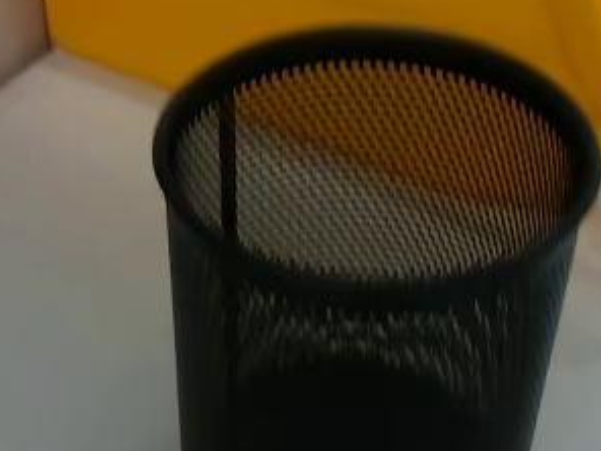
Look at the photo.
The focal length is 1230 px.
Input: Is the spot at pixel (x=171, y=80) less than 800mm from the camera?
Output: yes
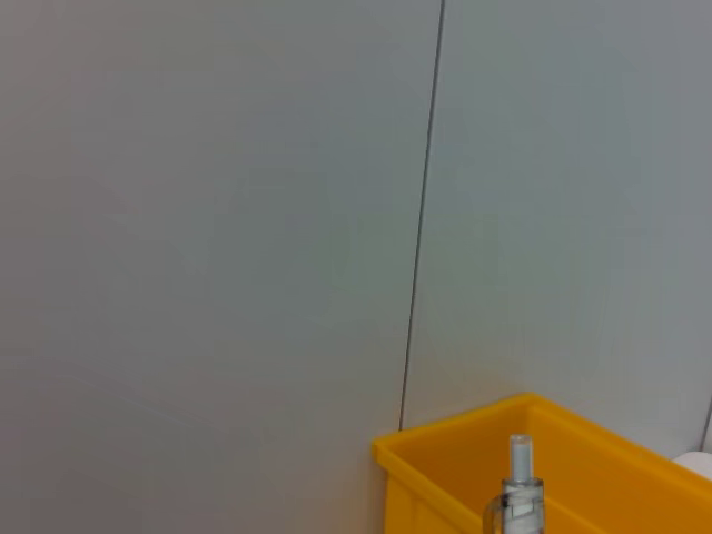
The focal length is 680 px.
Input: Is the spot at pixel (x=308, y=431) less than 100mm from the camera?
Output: no
